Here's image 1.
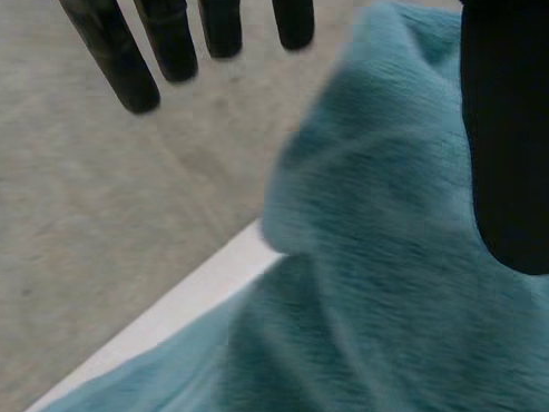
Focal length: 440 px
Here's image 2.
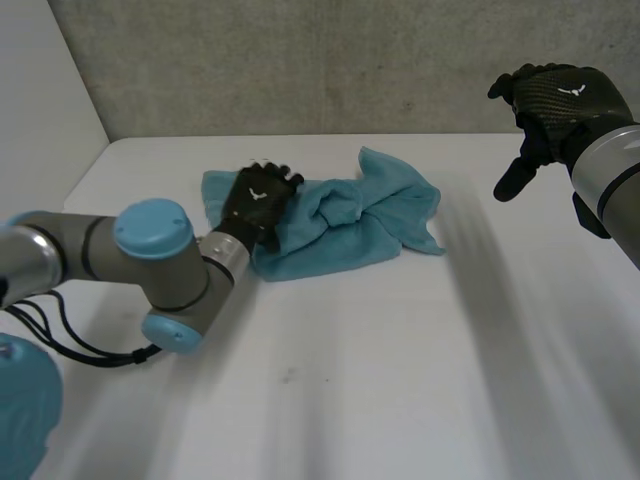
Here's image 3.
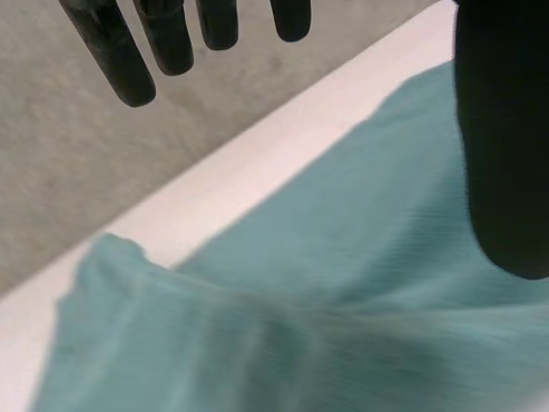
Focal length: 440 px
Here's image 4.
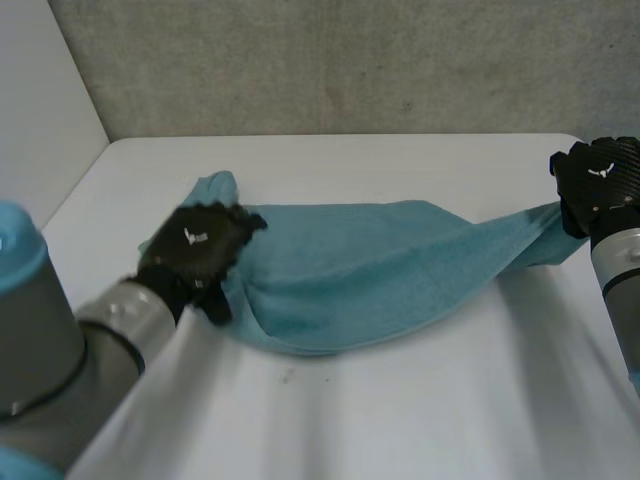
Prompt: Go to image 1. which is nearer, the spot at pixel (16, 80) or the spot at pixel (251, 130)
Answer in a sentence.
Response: For the spot at pixel (16, 80) versus the spot at pixel (251, 130), closer to the camera is the spot at pixel (16, 80).

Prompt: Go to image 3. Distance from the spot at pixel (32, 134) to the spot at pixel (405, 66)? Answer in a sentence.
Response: The straight-line distance between the spot at pixel (405, 66) and the spot at pixel (32, 134) is 59.6cm.

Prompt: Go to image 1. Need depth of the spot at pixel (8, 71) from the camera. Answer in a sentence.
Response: The spot at pixel (8, 71) lies at roughly 48.2cm from the camera.

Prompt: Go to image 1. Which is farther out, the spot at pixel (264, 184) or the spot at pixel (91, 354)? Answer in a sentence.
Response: Between the spot at pixel (264, 184) and the spot at pixel (91, 354), the greater distance from the camera belongs to the spot at pixel (264, 184).

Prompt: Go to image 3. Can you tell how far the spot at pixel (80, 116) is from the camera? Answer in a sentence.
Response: Relative to the camera, the spot at pixel (80, 116) sits at a depth of 65.7cm.

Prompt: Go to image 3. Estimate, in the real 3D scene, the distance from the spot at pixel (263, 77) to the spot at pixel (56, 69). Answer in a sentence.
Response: distance from the spot at pixel (263, 77) to the spot at pixel (56, 69) is roughly 32.7cm

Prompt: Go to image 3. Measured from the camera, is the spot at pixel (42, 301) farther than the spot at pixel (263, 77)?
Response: no

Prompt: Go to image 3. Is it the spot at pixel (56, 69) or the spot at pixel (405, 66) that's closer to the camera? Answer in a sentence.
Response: Comparing the spot at pixel (56, 69) with the spot at pixel (405, 66), the nearer to the camera is the spot at pixel (56, 69).

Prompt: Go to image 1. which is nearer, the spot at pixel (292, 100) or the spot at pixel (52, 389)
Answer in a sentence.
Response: From the camera's viewpoint, the closer of the spot at pixel (292, 100) and the spot at pixel (52, 389) is the spot at pixel (52, 389).

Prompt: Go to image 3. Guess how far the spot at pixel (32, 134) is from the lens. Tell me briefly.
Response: The spot at pixel (32, 134) is at a depth of 63.5cm.

